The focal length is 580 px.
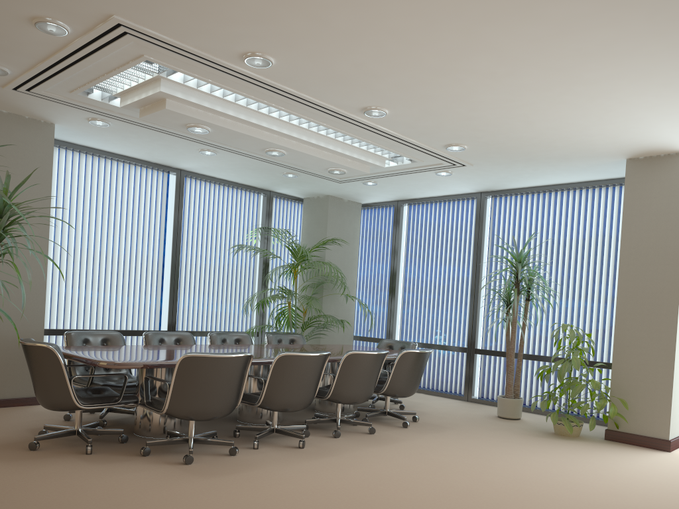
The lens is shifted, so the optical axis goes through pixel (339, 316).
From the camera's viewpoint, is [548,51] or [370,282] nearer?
[548,51]

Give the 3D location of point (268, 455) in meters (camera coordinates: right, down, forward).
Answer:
(-0.58, 1.15, 4.83)

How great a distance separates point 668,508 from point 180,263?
6648 mm

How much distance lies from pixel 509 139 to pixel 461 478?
3.39 metres

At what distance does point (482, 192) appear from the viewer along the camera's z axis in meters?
8.43

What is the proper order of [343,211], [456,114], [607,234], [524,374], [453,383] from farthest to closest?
1. [343,211]
2. [453,383]
3. [524,374]
4. [607,234]
5. [456,114]

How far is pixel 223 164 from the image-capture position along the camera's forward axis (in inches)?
304

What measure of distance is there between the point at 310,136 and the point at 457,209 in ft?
11.6

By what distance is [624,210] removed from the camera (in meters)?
6.29

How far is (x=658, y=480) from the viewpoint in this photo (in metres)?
4.82

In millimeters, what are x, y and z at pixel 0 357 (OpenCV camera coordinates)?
(-3508, 423, 6048)

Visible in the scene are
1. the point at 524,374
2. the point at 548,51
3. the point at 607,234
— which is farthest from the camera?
the point at 524,374

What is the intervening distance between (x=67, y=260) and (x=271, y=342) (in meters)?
2.70

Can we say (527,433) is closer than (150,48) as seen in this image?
No

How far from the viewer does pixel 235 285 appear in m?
9.12

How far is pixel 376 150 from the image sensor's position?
21.8ft

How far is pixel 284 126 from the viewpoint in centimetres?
577

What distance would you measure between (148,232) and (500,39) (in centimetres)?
565

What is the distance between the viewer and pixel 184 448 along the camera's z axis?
490cm

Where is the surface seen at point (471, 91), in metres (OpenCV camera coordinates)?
(1.05, -1.79, 4.65)

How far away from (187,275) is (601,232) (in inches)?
221

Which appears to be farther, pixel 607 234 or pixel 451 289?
pixel 451 289

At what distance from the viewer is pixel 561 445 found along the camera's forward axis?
19.4 ft
